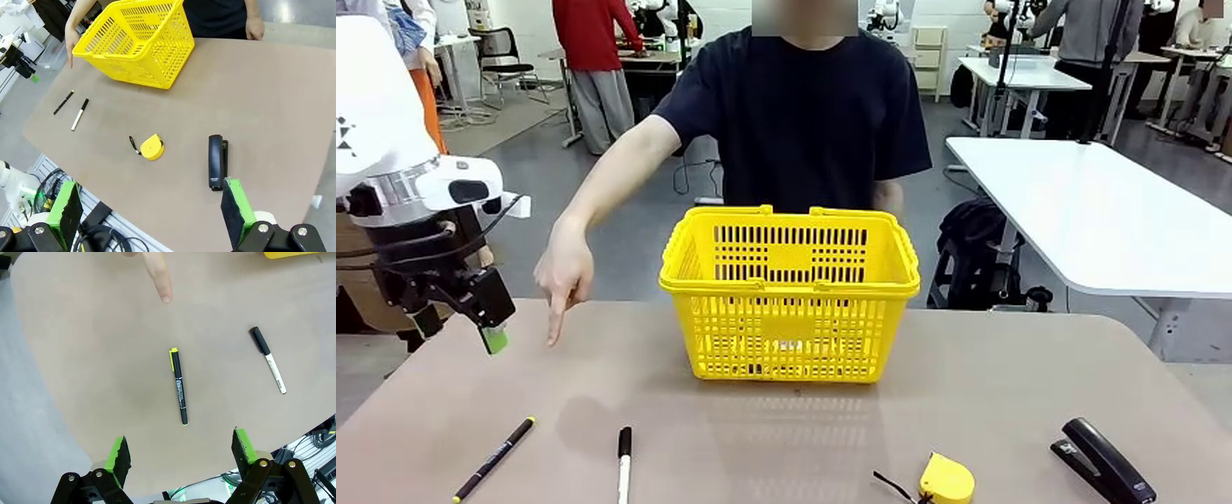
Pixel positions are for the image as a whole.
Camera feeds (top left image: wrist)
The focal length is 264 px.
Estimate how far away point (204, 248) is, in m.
0.473
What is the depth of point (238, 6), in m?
0.899
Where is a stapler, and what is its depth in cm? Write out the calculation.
Location: (217, 161)
Edges: (218, 134), (218, 190)
Size in the image = 190 - 134 = 56 px
Physical size ≈ 12.0 cm
Distance = focal length * physical size / size in the image = 264 * 12.0 / 56 = 56.6 cm
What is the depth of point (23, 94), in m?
3.710
